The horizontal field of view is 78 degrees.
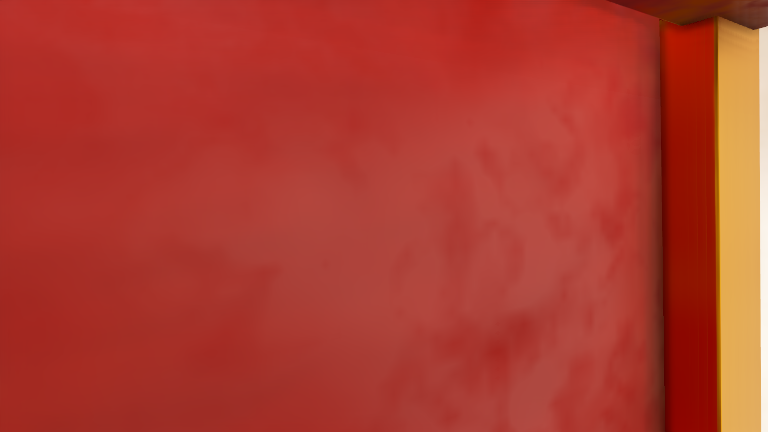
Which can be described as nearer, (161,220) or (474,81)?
(161,220)

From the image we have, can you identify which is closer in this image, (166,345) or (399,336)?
(166,345)

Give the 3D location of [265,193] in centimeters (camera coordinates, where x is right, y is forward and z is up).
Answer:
(-3.5, 13.9, 0.7)

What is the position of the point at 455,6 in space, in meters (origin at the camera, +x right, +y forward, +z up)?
(0.027, 0.179, 0.079)

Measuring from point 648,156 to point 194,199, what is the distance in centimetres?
23.6

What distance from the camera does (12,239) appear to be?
0.107m

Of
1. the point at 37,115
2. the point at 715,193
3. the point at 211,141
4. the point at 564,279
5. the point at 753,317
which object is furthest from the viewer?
the point at 753,317

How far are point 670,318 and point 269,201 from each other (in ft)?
0.789

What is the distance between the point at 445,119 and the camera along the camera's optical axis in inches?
6.98

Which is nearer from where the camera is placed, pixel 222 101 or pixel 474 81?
pixel 222 101

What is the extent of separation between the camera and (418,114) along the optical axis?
170 mm

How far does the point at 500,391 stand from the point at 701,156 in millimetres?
166

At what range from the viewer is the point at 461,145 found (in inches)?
7.16

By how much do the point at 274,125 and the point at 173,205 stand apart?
37 mm

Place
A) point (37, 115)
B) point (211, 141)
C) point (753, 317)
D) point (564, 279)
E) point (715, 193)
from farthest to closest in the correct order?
point (753, 317) → point (715, 193) → point (564, 279) → point (211, 141) → point (37, 115)

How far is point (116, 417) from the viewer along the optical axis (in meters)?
0.119

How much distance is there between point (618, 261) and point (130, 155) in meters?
0.226

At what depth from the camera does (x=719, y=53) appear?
0.241 meters

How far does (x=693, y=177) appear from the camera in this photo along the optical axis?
25.2 centimetres

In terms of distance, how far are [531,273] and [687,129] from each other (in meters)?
0.131

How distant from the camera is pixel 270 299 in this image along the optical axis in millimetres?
141

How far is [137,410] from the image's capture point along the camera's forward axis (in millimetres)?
121

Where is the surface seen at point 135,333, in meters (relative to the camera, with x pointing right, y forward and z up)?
(-0.064, 0.121, -0.030)
